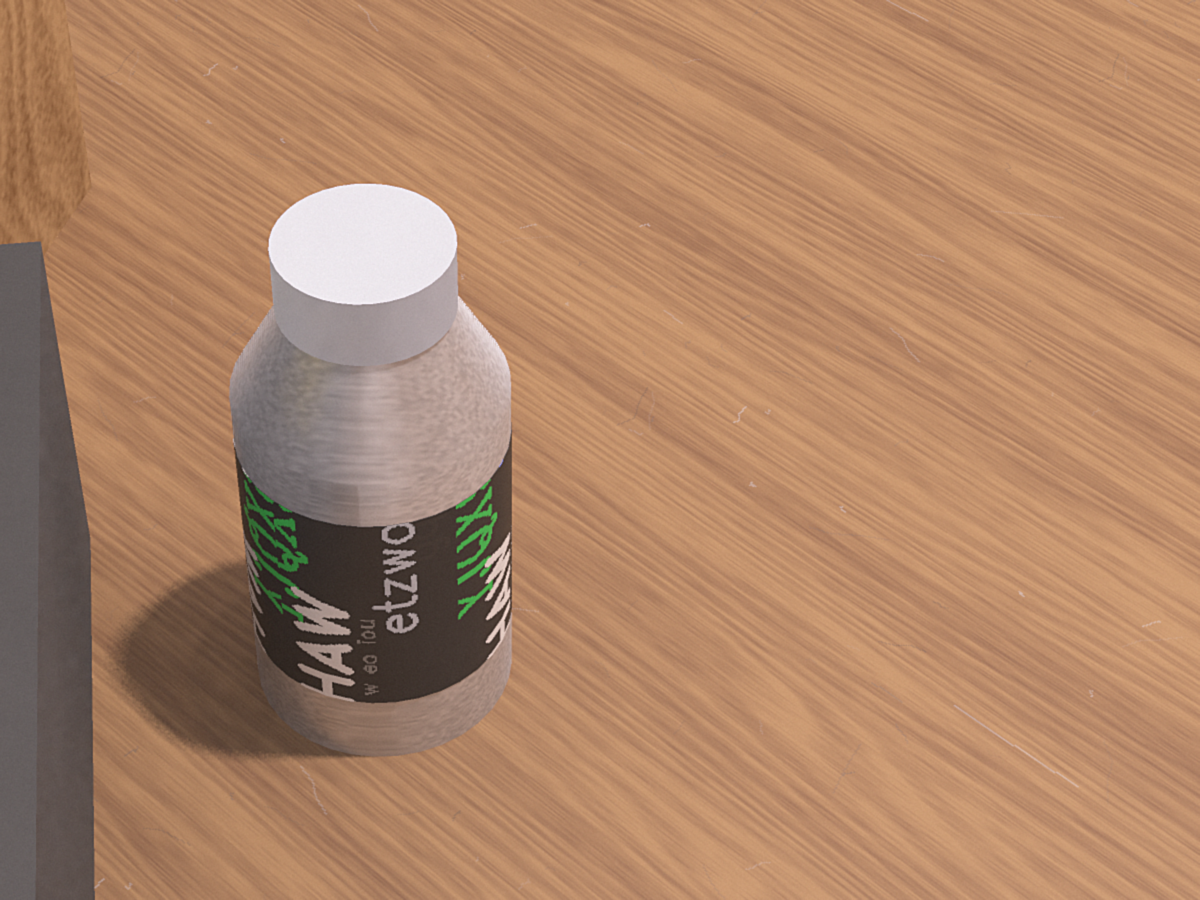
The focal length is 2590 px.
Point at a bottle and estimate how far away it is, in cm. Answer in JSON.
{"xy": [375, 479], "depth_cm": 41.7}
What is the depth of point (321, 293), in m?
0.404
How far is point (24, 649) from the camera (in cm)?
38.3
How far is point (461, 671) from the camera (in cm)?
45.8
